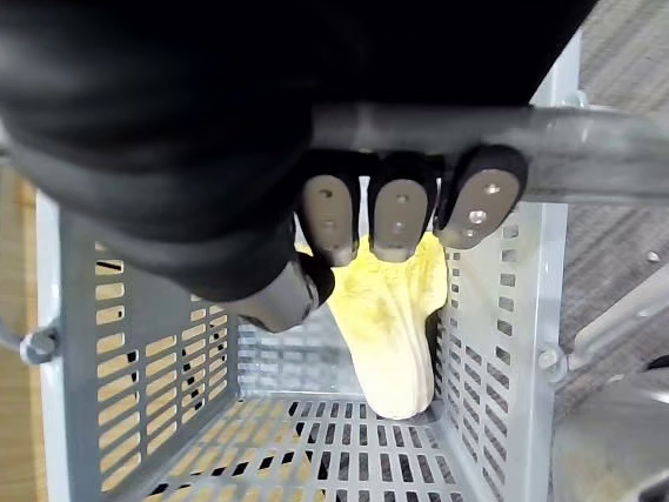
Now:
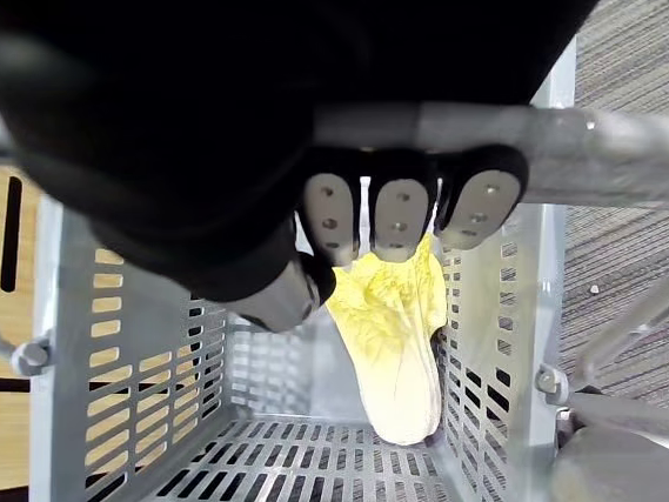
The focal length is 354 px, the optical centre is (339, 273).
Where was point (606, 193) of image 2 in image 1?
on the gripper
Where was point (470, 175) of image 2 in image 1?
on the gripper
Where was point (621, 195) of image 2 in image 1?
on the gripper
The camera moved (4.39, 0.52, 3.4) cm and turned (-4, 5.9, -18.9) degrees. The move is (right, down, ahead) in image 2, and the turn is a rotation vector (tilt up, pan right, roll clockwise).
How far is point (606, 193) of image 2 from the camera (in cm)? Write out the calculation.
In image 1: it moves with the camera, so can't triangulate
Estimated depth ≈ 7.9 cm
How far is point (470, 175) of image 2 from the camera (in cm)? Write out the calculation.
In image 1: it moves with the camera, so can't triangulate
Estimated depth ≈ 7.3 cm
